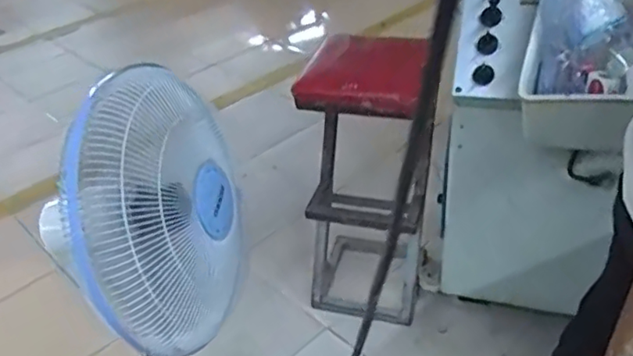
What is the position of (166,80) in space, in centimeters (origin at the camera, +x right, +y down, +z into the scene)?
(-22.0, -14.3, 86.0)

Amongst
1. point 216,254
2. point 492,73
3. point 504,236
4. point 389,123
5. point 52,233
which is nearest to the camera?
point 216,254

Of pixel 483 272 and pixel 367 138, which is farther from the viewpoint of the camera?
pixel 367 138

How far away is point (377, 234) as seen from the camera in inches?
70.01

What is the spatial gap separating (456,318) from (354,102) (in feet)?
2.282

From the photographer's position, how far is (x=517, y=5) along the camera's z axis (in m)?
1.131

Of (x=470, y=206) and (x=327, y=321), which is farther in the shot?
(x=327, y=321)

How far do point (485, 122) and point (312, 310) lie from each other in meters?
0.722

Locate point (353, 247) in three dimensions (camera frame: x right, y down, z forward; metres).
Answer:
(0.113, 0.214, 1.789)

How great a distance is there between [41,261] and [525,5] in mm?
1593

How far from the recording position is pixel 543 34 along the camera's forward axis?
37.07 inches

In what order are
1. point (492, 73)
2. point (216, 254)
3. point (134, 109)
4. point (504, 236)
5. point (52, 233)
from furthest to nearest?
1. point (504, 236)
2. point (492, 73)
3. point (52, 233)
4. point (216, 254)
5. point (134, 109)

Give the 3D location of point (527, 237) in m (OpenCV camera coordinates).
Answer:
(0.465, 0.132, 1.294)

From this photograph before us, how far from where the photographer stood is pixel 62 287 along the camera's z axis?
179.7 centimetres

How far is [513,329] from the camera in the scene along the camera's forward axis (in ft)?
4.959

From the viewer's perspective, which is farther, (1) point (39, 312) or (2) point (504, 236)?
(1) point (39, 312)

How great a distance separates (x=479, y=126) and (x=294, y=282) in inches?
27.51

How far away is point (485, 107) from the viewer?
1159mm

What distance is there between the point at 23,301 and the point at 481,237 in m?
1.355

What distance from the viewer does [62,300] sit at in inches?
69.84

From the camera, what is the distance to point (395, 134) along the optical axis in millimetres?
2026

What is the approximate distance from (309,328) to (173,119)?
2.938ft

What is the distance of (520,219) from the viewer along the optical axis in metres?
1.278
